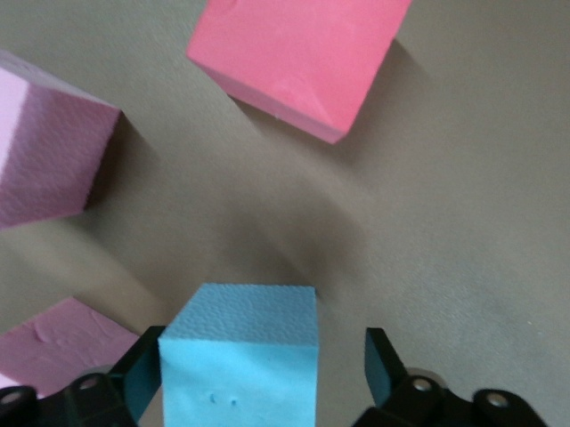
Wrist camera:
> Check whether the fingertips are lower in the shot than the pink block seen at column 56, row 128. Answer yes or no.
Yes.
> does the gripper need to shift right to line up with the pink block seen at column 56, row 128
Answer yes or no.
no
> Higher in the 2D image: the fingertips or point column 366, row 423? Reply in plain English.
The fingertips are higher in the 2D image.
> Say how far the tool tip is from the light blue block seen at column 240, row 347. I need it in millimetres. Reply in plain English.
Distance from the claw tips to the light blue block seen at column 240, row 347 is estimated at 40 mm.
